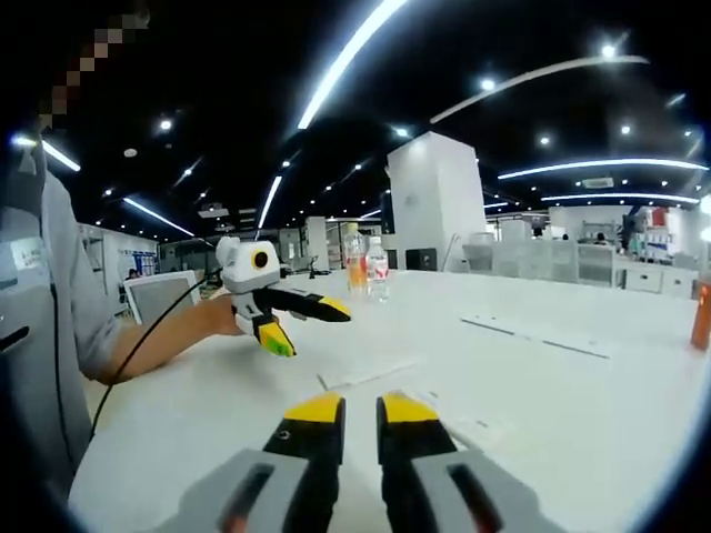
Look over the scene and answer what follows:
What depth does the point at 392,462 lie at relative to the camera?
0.200 ft

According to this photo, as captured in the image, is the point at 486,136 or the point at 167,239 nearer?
the point at 486,136

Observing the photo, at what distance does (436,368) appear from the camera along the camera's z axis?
25.3 centimetres

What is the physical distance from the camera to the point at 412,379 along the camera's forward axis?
0.236 meters

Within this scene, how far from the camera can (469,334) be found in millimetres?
341

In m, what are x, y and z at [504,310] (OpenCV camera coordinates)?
(0.316, 0.058, 0.434)

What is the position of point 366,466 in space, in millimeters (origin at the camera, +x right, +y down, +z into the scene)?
(5, 123, 122)

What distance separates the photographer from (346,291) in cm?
86.4

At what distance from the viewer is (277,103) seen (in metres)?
2.123

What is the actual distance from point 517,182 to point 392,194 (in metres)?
3.533

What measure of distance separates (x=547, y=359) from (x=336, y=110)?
332.0cm

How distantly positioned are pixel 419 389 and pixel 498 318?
274mm

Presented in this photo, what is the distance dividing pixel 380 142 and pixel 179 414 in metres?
4.083

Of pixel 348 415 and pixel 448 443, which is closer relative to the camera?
pixel 448 443

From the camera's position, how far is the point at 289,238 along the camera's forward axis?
5.885 m

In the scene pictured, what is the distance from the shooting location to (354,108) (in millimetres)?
2448

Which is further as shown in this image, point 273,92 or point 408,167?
point 408,167
